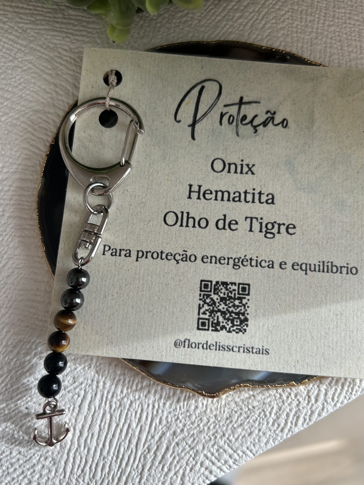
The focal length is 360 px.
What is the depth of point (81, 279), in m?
0.12
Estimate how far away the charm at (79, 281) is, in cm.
12.5
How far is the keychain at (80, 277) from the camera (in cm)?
12.5
